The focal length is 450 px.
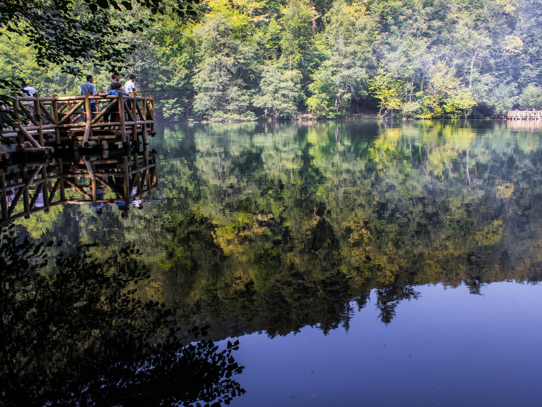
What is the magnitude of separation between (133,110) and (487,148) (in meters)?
13.2

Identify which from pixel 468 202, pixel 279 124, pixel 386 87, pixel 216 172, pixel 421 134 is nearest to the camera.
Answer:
pixel 468 202

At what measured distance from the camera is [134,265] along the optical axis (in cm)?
501

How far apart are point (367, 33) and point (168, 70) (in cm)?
1950

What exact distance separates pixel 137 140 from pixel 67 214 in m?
8.15

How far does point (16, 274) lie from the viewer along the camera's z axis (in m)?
4.75

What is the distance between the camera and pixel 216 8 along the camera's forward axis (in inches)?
1773

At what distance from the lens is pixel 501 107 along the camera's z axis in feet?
151

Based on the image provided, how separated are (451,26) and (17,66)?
146 feet

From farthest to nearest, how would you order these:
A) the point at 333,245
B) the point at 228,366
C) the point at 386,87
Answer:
the point at 386,87
the point at 333,245
the point at 228,366

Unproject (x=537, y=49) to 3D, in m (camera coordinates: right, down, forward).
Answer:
(28.90, -16.64, 48.55)

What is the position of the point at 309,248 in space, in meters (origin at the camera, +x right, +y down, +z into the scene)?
(0.48, 0.57, 5.69)

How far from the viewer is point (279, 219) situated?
23.5 ft

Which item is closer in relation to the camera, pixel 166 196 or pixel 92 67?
pixel 166 196

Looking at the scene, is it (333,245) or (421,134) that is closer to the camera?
(333,245)

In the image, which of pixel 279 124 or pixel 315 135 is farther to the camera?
pixel 279 124

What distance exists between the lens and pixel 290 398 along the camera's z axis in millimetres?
2872

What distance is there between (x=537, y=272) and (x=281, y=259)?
286 cm

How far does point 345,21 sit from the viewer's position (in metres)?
43.1

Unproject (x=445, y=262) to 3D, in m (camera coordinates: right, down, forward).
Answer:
(2.02, 0.68, 5.20)

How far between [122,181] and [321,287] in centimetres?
677

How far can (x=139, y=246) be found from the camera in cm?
572

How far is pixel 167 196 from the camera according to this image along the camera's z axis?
894cm
